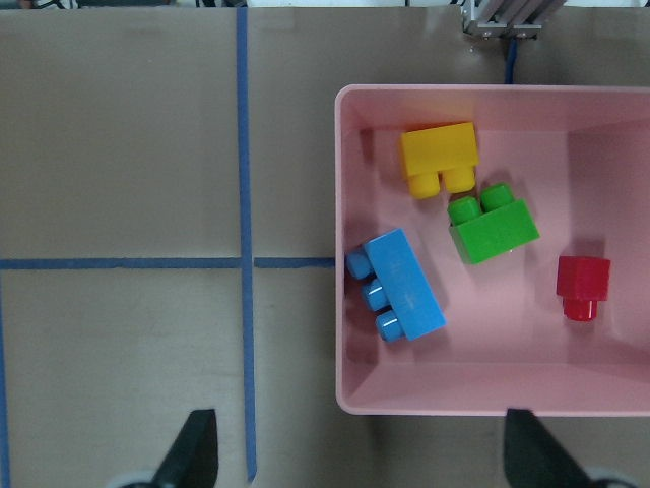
* **the green block @ (x=495, y=229) depth (from camera) (inches):** 16.0
* **Distance (the blue block @ (x=401, y=286), the red block @ (x=581, y=286)) (inches):** 6.2
* **the pink box @ (x=508, y=325) ↔ point (x=154, y=289) distance (inches):** 13.2
* **d(the green block @ (x=495, y=229), point (x=183, y=224)) (inches):** 11.1
* **the pink box @ (x=508, y=325) depth (from camera) (inches):** 17.5
* **estimated 3D distance, point (x=214, y=362) to the yellow block @ (x=439, y=155) (inches):** 11.1
